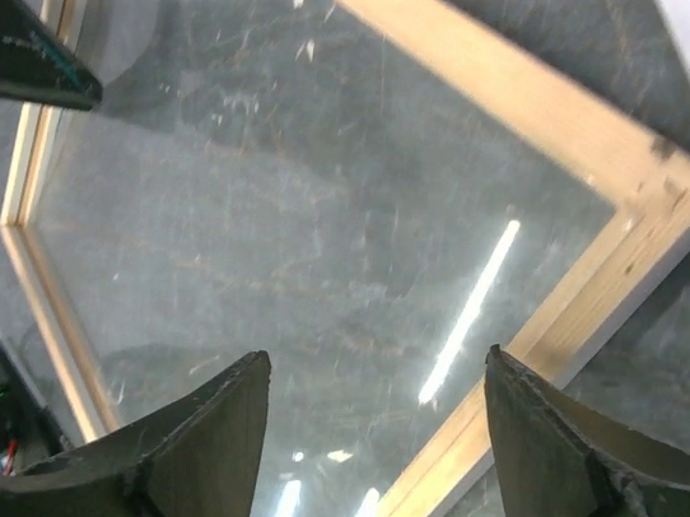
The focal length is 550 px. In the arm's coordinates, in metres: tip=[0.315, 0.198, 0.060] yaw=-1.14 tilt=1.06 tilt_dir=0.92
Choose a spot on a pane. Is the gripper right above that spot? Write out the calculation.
Pane: at (288, 199)
Where the gripper would land: (472, 348)
Offset right in the picture ≈ -0.095 m
Offset up in the picture ≈ 0.061 m
Picture right, in the arm's axes = (cos(yaw), sin(yaw)) = (cos(-1.14), sin(-1.14)) = (0.418, -0.909)
Picture up, in the arm's axes = (-sin(yaw), cos(yaw)) = (0.909, 0.418)
Move = offset right × picture right + offset up × picture up = -0.095 × (0.418, -0.909) + 0.061 × (0.909, 0.418) = (0.016, 0.112) m
Target = tip + move = (0.315, 0.198) + (0.016, 0.112) = (0.331, 0.310) m
Distance to move = √(0.016² + 0.112²) = 0.113 m
Lined up (within 0.02 m)? 0.113 ≥ 0.02, so no
